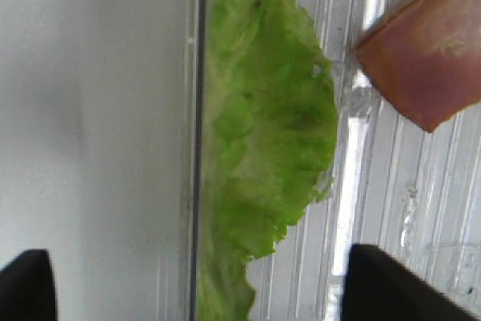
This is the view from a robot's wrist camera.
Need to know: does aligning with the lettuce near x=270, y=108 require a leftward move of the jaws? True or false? false
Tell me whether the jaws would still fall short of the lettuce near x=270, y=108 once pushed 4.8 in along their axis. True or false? false
